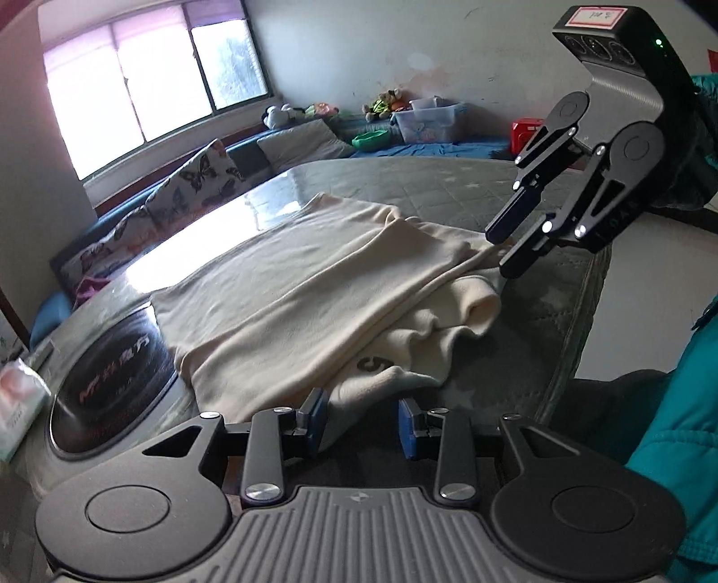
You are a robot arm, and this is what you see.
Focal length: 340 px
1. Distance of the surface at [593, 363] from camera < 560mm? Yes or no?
no
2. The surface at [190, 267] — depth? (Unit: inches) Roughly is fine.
about 17in
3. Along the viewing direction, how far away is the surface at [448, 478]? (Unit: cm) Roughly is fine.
about 7cm
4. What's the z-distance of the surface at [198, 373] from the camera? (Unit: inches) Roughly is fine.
about 8in
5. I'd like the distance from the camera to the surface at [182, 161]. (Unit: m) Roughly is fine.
about 2.06m
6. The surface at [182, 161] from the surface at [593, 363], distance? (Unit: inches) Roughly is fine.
about 109in
